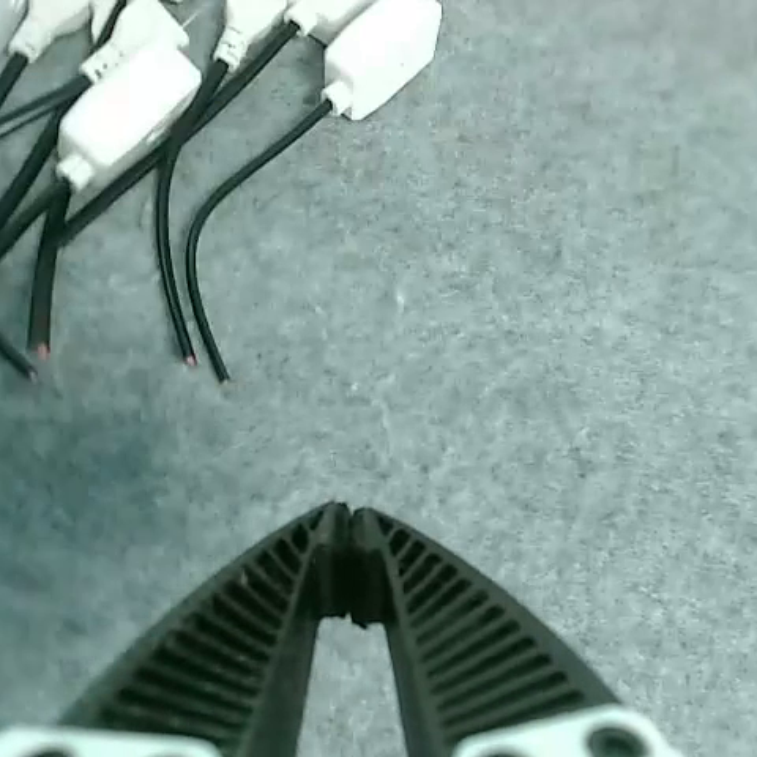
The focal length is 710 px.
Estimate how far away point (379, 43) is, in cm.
26.0
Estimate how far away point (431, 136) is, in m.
0.267
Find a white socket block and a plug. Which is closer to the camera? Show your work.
White socket block: pixel (130, 109), depth ≈ 23.1 cm
Plug: pixel (382, 51), depth ≈ 25.8 cm
Depths: 23.1 < 25.8
Closer to the camera: white socket block
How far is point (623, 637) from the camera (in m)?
0.225
